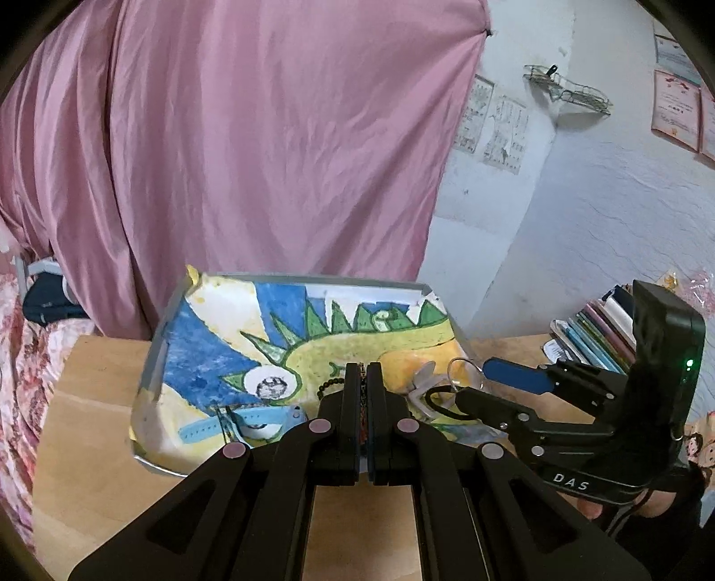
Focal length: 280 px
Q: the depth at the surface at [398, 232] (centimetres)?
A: 82.0 centimetres
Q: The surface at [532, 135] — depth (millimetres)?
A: 736 millimetres
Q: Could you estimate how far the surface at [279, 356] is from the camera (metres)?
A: 0.284 metres
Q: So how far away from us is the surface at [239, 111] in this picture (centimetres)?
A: 51.5 centimetres
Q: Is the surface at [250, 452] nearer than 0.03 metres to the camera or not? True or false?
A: false
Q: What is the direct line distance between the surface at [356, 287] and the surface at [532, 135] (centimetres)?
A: 95.6 centimetres
